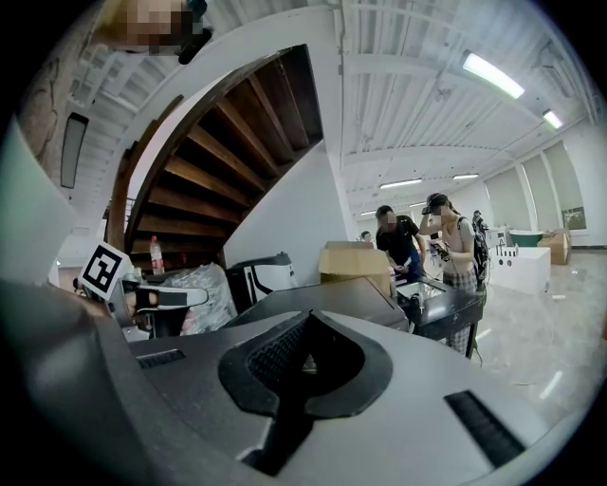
From where the picture was taken, the wooden staircase near (237,142) is about 1.00 metres away.
Point (228,210) lies at roughly 1.58 metres from the camera.
The distance between the lens and point (332,140) is 1.53 metres.
Behind point (390,223), at a greater camera distance, sits point (417,162), by 1.26 metres.
The distance from the camera to point (195,269) is 0.64 metres.
